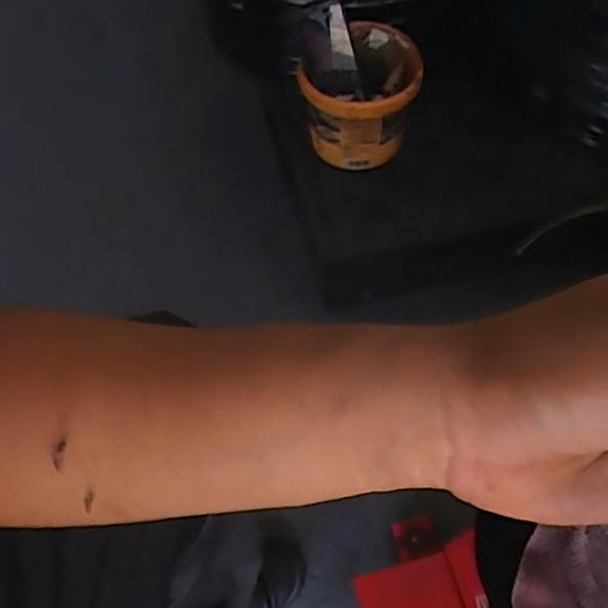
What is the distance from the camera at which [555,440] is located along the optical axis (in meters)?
0.167

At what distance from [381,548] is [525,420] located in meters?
0.712

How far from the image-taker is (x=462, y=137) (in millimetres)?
960

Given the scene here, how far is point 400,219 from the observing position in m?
1.021

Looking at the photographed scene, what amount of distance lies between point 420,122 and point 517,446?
812 mm

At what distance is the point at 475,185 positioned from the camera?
1032mm

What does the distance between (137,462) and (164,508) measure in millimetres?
26

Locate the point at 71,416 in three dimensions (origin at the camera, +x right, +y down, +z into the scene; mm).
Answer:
(-90, 43, 228)

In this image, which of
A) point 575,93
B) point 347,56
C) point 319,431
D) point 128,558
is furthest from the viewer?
point 575,93

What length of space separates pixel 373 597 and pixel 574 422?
502mm

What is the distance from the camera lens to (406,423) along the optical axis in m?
0.192

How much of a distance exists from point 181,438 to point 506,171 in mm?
939

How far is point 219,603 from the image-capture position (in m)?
0.625

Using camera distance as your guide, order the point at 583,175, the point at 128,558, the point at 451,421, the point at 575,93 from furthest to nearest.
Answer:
the point at 583,175 > the point at 575,93 > the point at 128,558 > the point at 451,421

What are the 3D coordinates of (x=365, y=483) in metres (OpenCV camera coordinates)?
(0.022, 0.065, 0.213)

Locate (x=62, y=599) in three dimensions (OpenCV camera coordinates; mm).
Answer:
(-116, 142, 284)

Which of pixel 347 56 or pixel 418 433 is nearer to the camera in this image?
pixel 418 433

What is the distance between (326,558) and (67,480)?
0.651 metres

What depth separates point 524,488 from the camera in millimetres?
188

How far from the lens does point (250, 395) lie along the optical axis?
209 mm

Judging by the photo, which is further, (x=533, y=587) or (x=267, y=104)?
(x=267, y=104)

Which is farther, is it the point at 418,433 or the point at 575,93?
the point at 575,93

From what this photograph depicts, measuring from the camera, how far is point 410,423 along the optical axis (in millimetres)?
191
